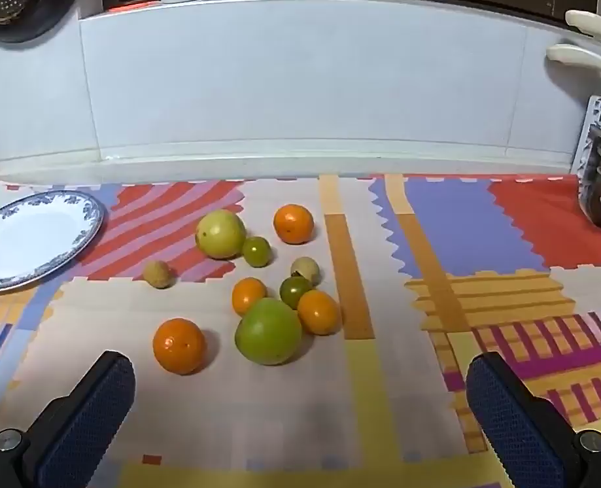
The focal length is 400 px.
In terms of distance to the camera, between pixel <276, 248> and pixel <494, 391> the larger belongs to pixel <276, 248>.
Pixel <515, 55> has a depth from the camera of 0.445 meters.
The range from the camera to pixel <210, 275> is 0.384 meters.
The scene depth at pixel <426, 349> is 0.309 meters.
The camera sees pixel <159, 251> at a depth of 0.414 meters.
In this image, the depth of pixel <420, 80> is roughly 0.471 meters.
